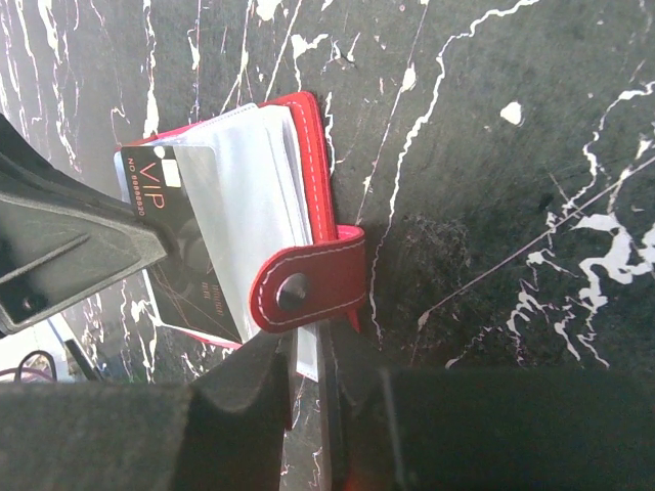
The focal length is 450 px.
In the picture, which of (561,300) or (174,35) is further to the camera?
(174,35)

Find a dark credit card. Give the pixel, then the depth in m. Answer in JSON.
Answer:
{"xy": [184, 276], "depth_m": 0.196}

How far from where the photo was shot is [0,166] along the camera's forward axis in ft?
0.65

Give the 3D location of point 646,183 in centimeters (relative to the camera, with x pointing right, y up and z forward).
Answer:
(5.8, 1.1, 8.2)

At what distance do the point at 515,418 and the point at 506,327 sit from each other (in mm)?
85

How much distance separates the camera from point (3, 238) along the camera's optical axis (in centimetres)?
19.1

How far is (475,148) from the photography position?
0.10 metres

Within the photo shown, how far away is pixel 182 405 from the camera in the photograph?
34 millimetres

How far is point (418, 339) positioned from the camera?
132 mm

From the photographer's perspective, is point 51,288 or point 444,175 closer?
point 444,175

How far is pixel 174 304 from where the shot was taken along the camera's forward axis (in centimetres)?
21.2

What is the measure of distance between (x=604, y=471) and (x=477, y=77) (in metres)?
0.09

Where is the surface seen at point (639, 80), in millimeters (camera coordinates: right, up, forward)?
(54, 29, 78)

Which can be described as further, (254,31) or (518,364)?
(254,31)

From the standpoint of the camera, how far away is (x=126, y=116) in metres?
0.23

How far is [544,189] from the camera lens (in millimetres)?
95

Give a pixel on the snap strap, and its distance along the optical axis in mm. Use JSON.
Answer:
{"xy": [308, 291], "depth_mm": 111}

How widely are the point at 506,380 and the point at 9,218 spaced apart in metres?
0.22

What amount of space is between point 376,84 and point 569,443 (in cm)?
10.1
